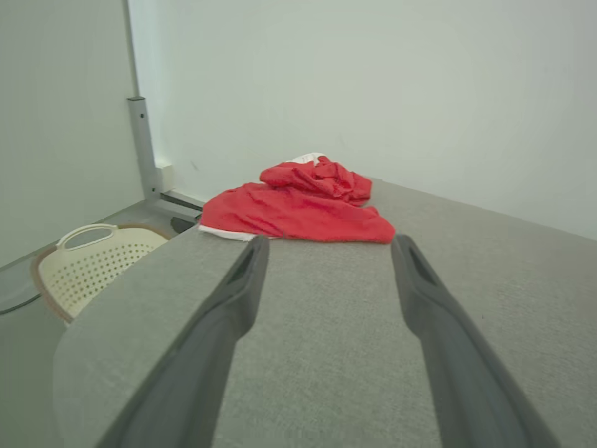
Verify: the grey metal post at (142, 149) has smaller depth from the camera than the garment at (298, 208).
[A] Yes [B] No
[B] No
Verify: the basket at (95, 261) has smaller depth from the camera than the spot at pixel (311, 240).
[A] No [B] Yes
[A] No
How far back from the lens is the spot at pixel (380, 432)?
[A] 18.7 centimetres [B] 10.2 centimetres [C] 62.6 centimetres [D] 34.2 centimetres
[A] 18.7 centimetres
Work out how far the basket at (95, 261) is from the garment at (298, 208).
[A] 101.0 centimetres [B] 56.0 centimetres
[B] 56.0 centimetres
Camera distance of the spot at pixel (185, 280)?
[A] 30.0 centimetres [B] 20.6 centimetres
[A] 30.0 centimetres
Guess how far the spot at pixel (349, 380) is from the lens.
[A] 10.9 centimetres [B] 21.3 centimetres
[B] 21.3 centimetres
